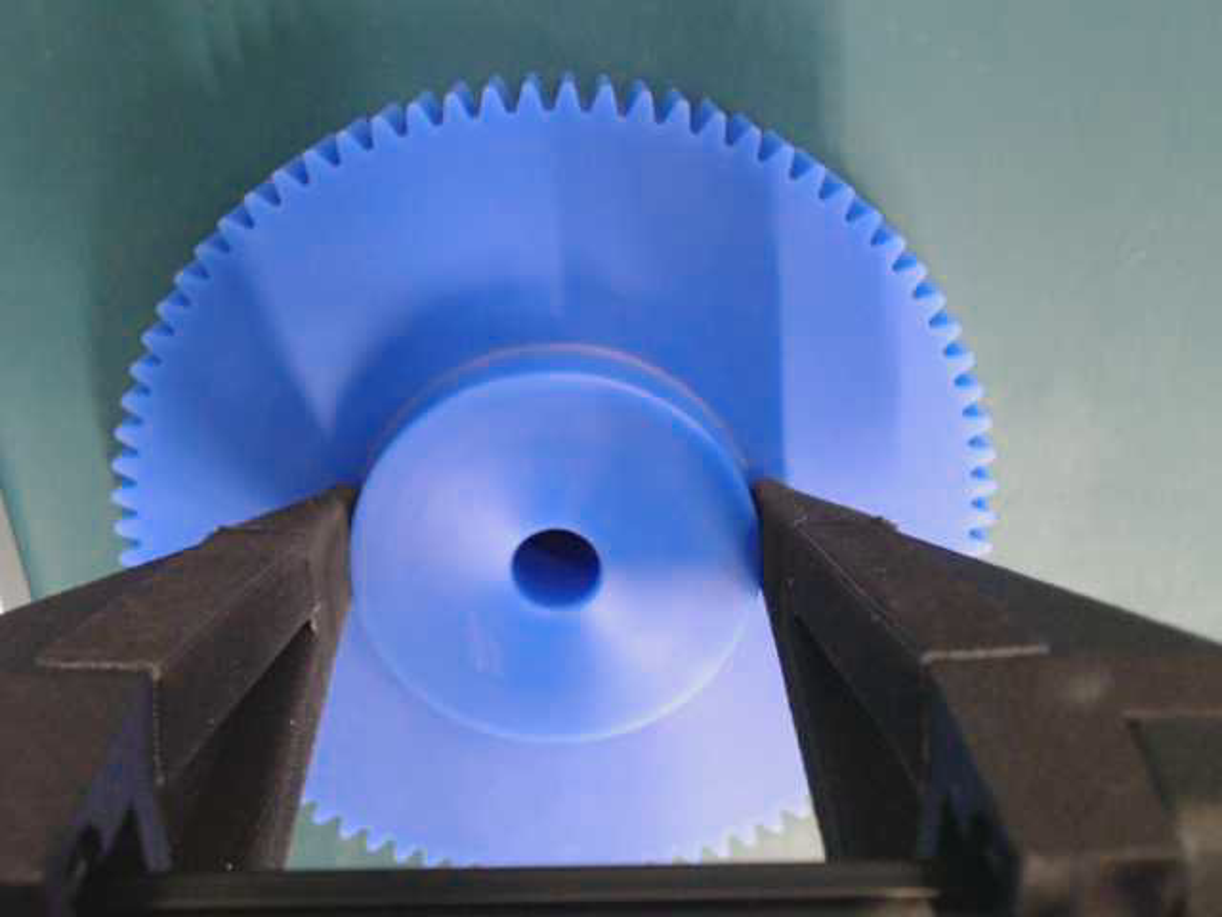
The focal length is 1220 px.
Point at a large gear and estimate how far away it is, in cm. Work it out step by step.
Position in the image: (573, 289)
Endpoints: (121, 480), (990, 463)
Size in the image = sqrt((990 - 121)^2 + (480 - 463)^2) = 869 px
Real size: about 12.4 cm
Depth = focal length * real size / size in the image = 1220 * 12.4 / 869 = 17.4 cm
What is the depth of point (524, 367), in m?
0.16
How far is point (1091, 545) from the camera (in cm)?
19.2
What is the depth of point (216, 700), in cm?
11.6
